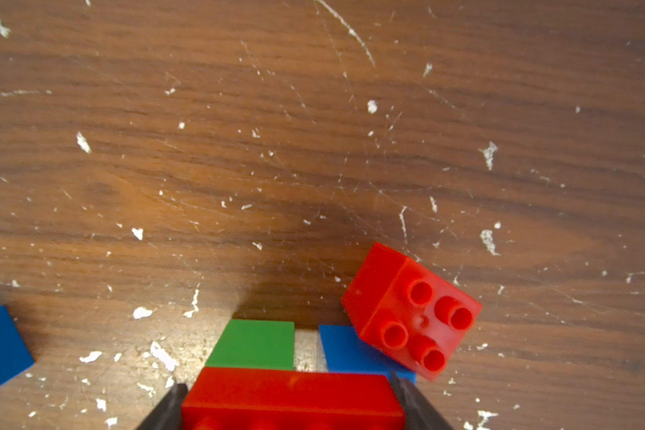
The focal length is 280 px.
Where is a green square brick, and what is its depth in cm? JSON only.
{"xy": [256, 344], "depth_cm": 11.4}
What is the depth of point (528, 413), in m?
0.14
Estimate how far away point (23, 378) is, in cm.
14.2
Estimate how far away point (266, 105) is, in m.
0.13
